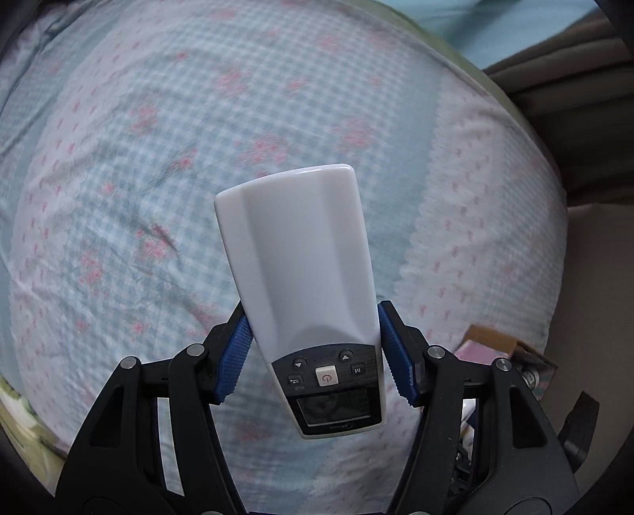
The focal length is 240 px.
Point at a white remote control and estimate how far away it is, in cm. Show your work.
Pixel: (301, 257)
Edge pixels: (247, 318), (375, 291)
Size in pixels = sqrt((375 - 247)^2 + (318 - 291)^2) = 131 px
Physical size ≈ 5.3 cm
Depth = focal length * physical size / size in pixels = 240 * 5.3 / 131 = 9.7 cm
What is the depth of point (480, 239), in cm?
33.1
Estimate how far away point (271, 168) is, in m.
0.262
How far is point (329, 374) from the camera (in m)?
0.097
